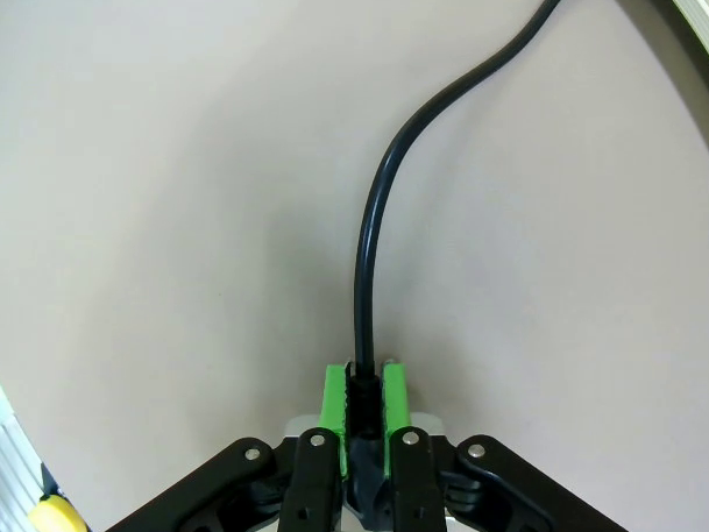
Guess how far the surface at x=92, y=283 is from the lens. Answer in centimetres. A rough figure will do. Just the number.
17
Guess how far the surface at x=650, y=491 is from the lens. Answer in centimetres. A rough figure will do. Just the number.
17
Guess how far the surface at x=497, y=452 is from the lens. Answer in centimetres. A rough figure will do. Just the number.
9
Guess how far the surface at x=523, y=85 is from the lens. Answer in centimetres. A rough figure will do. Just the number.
17
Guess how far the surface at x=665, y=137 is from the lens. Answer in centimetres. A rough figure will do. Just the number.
17
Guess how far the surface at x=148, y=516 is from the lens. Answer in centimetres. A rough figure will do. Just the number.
7
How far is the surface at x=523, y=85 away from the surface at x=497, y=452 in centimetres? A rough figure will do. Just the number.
15
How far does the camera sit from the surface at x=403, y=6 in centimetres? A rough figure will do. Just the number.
17
